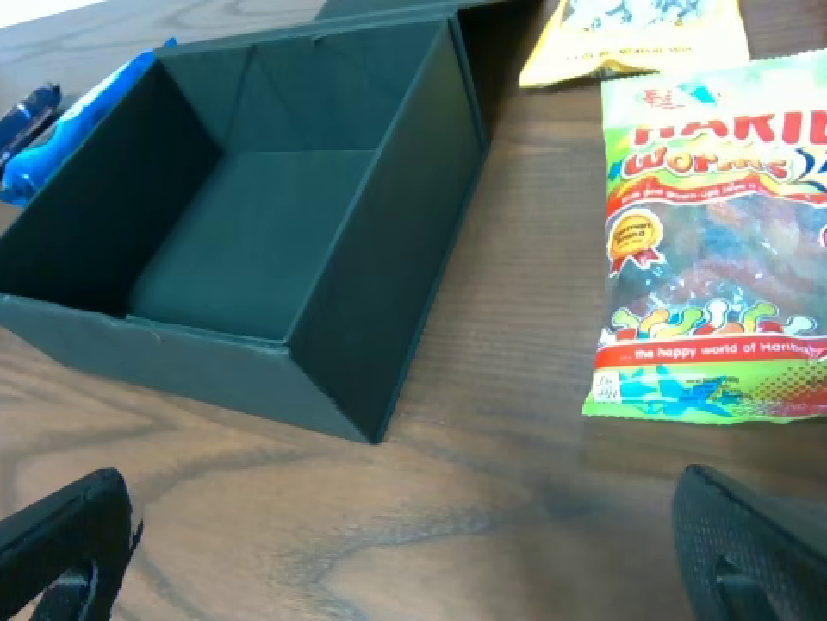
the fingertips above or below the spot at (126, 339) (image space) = below
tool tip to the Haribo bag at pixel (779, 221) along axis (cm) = 13.7
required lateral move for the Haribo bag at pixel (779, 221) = right
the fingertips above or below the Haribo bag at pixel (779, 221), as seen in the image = below
